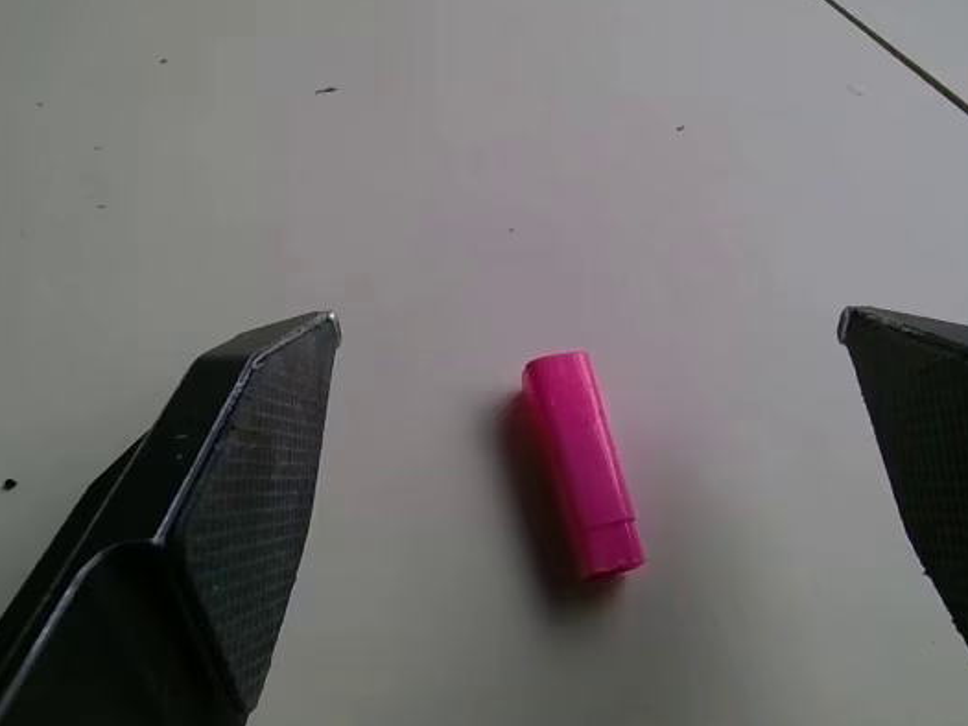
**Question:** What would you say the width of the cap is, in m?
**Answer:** Approximately 0.012 meters.

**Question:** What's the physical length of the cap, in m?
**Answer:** Approximately 0.036 meters.

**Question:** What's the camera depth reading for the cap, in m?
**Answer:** Approximately 0.113 meters.

